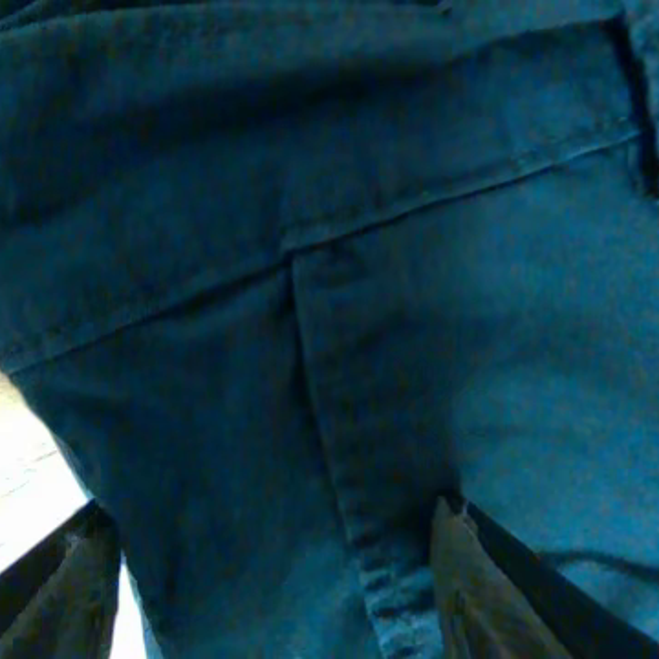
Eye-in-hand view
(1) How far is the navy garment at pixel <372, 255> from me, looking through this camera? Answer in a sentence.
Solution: The navy garment at pixel <372, 255> has a depth from the camera of 84 millimetres.
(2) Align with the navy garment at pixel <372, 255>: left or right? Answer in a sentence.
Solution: From the hand's current position, the navy garment at pixel <372, 255> is to the right.
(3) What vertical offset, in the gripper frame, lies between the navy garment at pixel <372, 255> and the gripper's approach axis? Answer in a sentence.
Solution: In tool coordinates, the vertical delta from the gripper's pointing axis to the navy garment at pixel <372, 255> is 45 millimetres up.
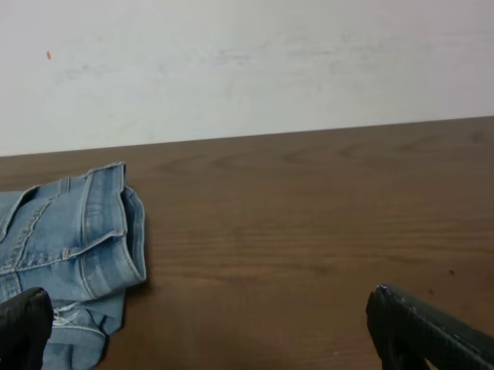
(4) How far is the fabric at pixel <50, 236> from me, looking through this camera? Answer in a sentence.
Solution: The fabric at pixel <50, 236> has a depth from the camera of 281 millimetres.
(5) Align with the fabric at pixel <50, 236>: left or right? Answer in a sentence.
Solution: From the hand's current position, the fabric at pixel <50, 236> is to the left.
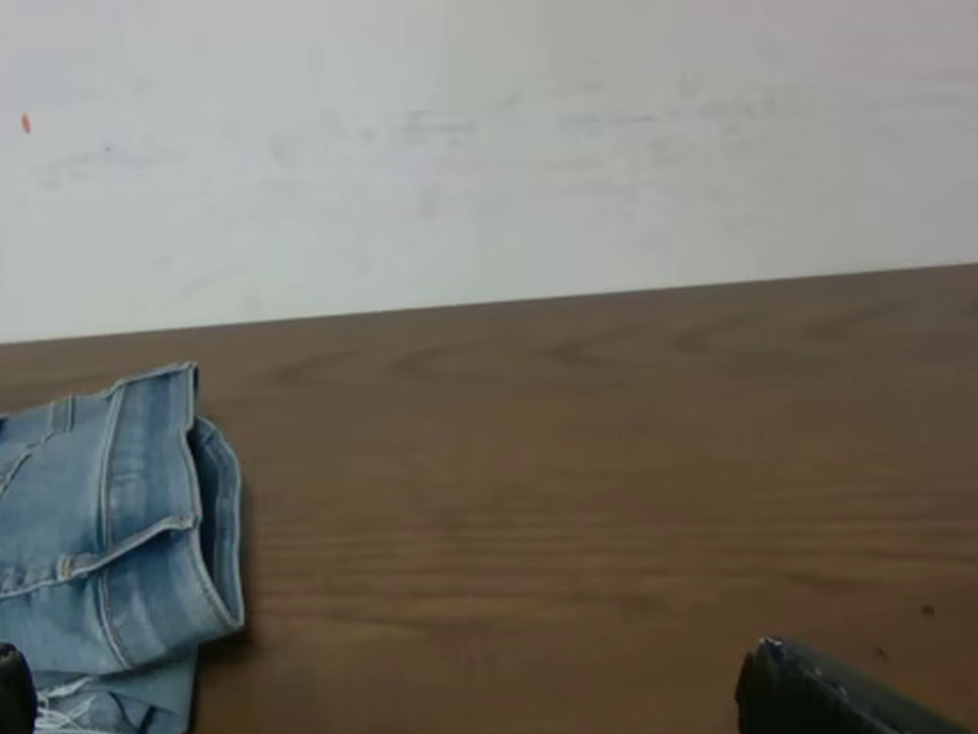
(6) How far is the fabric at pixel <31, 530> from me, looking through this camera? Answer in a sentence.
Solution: The fabric at pixel <31, 530> has a depth from the camera of 282 millimetres.
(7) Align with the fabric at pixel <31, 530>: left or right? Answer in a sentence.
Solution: From the hand's current position, the fabric at pixel <31, 530> is to the left.
